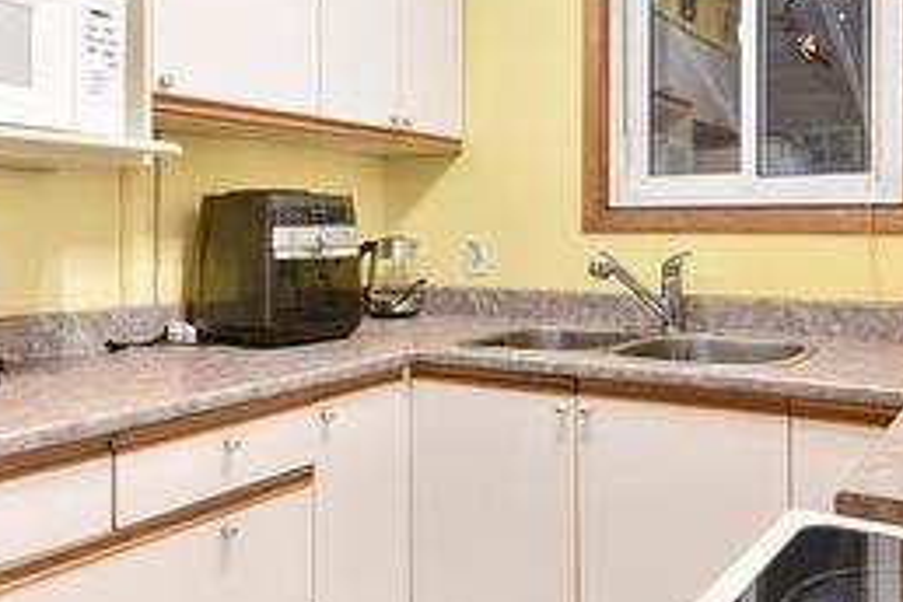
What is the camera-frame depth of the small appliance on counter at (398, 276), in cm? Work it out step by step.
Edges: (394, 233), (394, 318)
True size across the line of sight ≈ 26.0 cm
Size in pixels = 318 - 233 = 85 px
Focal length ≈ 870 px
Distance from the camera = focal length * true size / size in pixels = 870 * 26.0 / 85 = 266.1 cm
